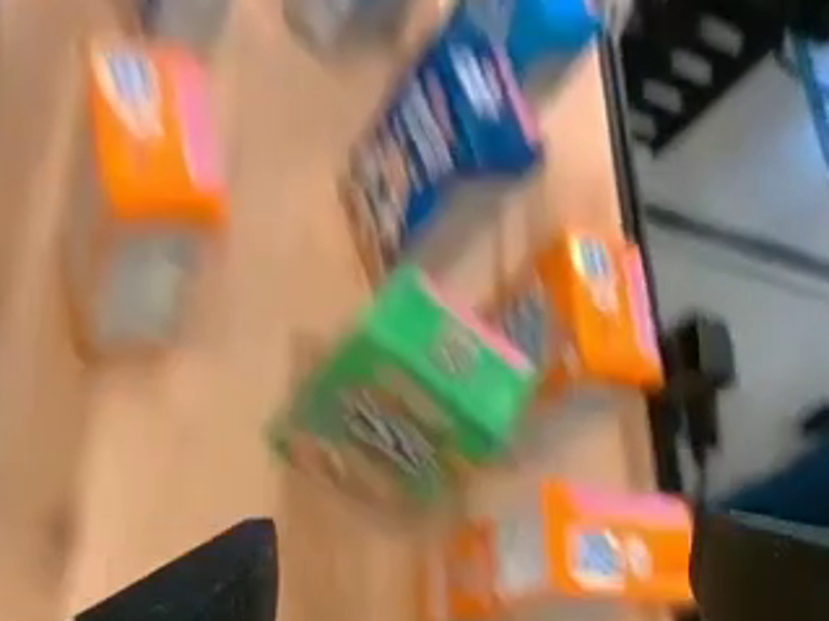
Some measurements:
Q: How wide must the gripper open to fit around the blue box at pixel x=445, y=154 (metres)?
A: That'd be about 0.078 metres.
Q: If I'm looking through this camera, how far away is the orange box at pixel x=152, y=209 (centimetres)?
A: Around 30.6 centimetres.
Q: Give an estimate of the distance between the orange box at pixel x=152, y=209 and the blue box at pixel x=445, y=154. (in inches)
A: ~5.9 inches
